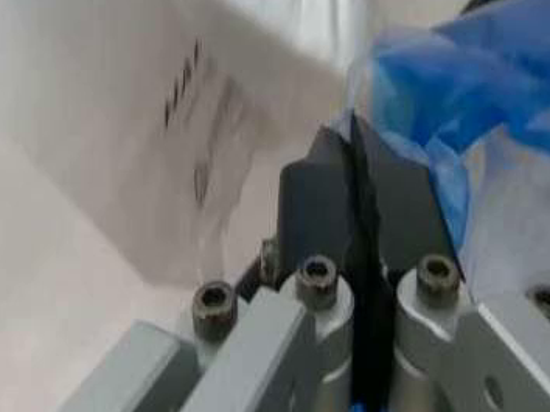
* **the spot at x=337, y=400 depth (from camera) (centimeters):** 9.2
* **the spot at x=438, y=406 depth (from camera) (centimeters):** 9.1
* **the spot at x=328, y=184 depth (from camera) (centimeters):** 11.3
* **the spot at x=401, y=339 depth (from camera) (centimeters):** 9.0
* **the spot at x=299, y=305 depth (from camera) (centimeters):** 8.1
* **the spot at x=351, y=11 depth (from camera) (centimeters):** 26.9
